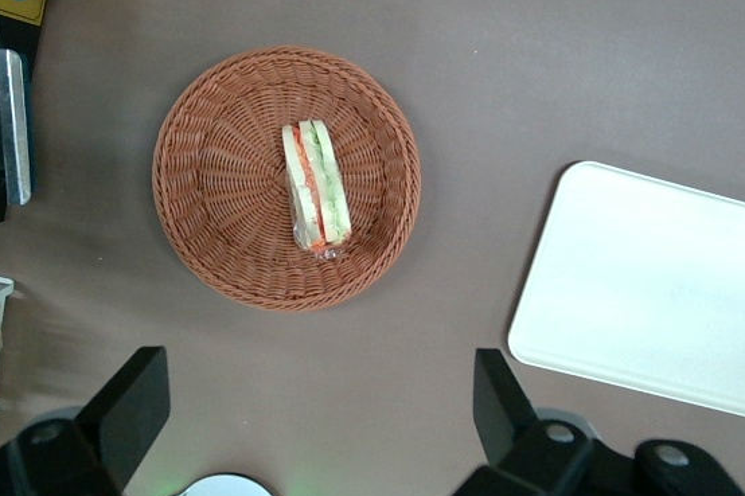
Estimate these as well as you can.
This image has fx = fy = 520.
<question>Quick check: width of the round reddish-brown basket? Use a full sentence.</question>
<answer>The breadth of the round reddish-brown basket is about 11.6in.</answer>
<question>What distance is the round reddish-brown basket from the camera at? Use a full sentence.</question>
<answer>The distance from the camera to the round reddish-brown basket comes out to 24.1in.</answer>
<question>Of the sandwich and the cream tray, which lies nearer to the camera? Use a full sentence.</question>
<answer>In the comparison between the sandwich and the cream tray, the closer to the camera is the sandwich.</answer>
